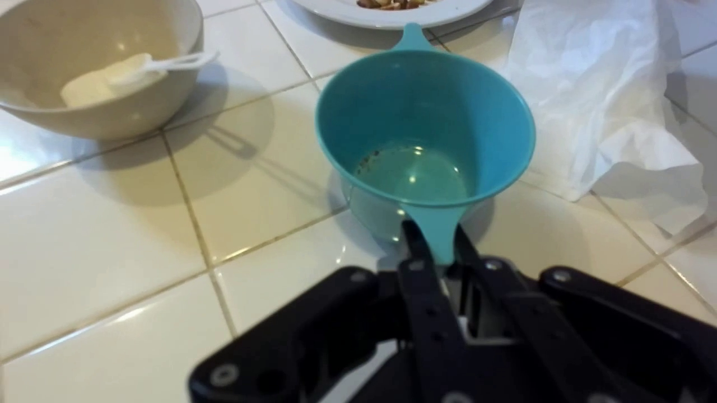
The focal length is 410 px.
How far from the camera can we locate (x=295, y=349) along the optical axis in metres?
0.09

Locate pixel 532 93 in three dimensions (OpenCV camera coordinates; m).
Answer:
(0.115, -0.072, 0.273)

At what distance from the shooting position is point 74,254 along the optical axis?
225 millimetres

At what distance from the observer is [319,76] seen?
0.31 metres

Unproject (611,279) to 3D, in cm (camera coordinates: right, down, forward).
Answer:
(13.6, 4.2, 22.1)

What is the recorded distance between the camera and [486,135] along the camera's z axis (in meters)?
0.20

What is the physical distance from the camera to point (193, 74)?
0.812 ft

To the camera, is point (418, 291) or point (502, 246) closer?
point (418, 291)

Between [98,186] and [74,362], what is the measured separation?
0.344 ft

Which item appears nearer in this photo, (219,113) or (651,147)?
(651,147)

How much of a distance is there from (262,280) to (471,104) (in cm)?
14.1

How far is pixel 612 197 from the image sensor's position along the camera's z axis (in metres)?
0.25

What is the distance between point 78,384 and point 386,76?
20.5 centimetres

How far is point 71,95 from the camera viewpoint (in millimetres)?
268

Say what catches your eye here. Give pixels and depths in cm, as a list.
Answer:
- beige bowl (140, 114): 22.8 cm
- white spoon (181, 63): 20.5 cm
- turquoise two-handled cup (425, 89): 20.7 cm

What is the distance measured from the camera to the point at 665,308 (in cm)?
10.6

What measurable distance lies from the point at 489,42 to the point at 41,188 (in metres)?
0.33

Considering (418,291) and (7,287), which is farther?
(7,287)
